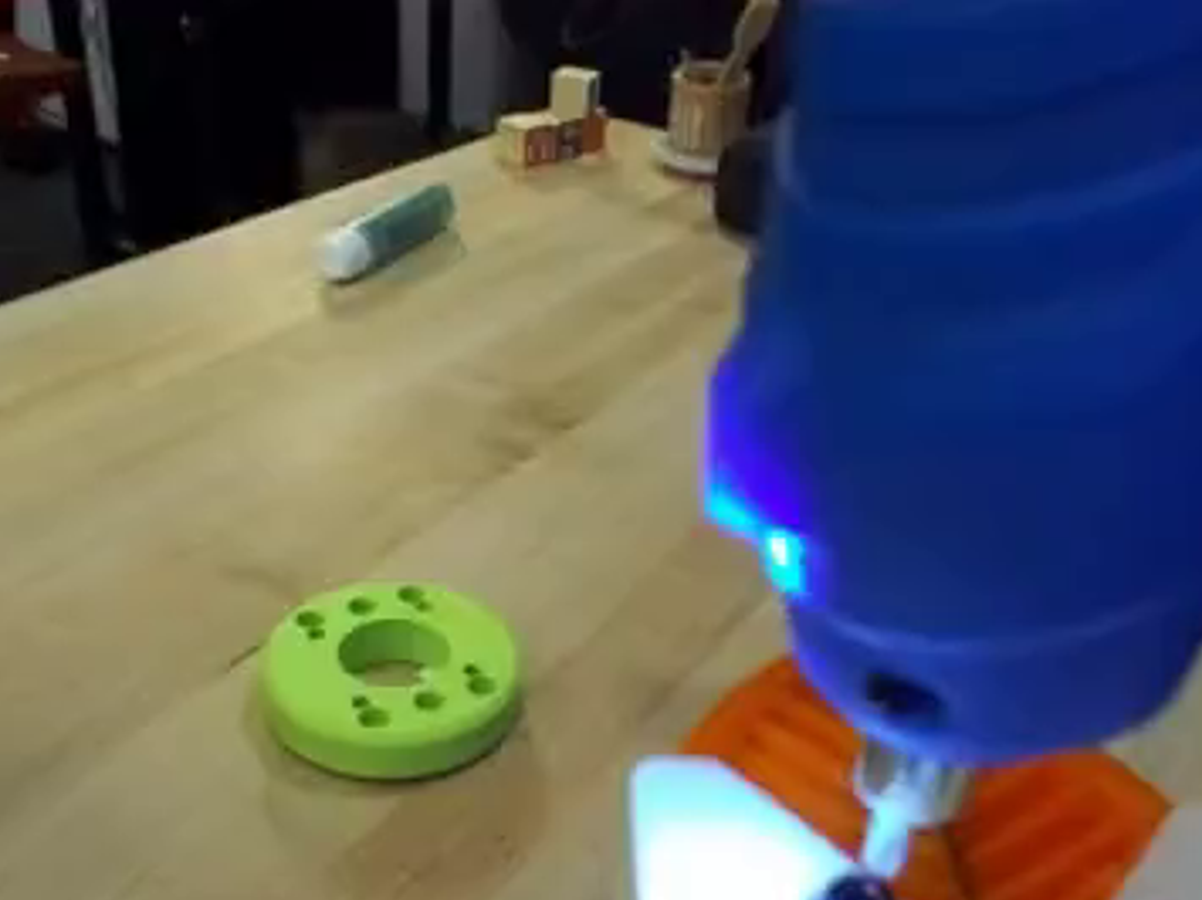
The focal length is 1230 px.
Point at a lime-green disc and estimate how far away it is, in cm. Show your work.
Location: (391, 671)
Edge pixels: (262, 680), (519, 680)
Size in pixels = 519 - 262 = 257 px
True size ≈ 8.5 cm
Depth = focal length × true size / size in pixels = 1230 × 8.5 / 257 = 40.7 cm
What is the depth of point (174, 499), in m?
0.526
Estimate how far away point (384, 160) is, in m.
2.264
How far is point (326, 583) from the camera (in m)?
0.485
